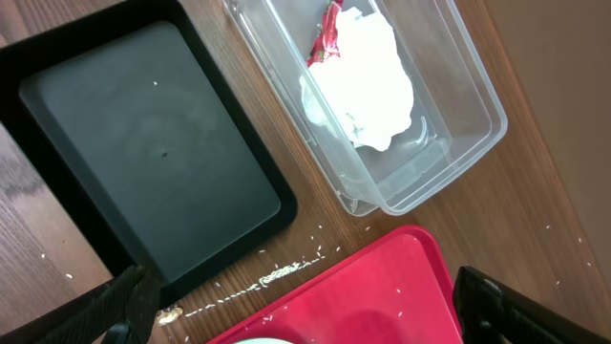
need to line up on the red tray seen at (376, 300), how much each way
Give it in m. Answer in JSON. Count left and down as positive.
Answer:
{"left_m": -0.093, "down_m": 0.256}
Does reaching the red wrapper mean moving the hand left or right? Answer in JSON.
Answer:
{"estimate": "right"}
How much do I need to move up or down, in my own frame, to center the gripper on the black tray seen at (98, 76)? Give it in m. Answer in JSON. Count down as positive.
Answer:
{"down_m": -0.022}
